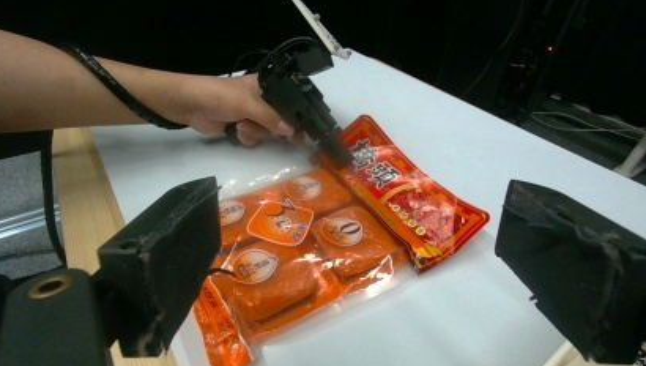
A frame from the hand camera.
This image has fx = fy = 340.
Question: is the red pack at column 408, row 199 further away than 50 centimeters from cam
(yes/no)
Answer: no

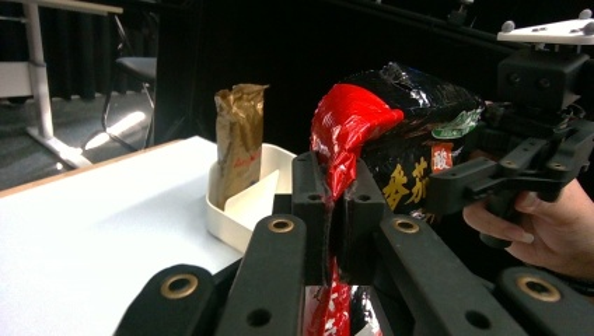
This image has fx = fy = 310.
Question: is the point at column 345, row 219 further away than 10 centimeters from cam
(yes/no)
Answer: no

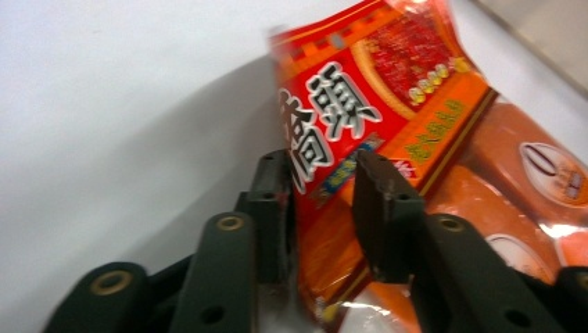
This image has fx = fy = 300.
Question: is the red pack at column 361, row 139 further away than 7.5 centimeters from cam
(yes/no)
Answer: yes

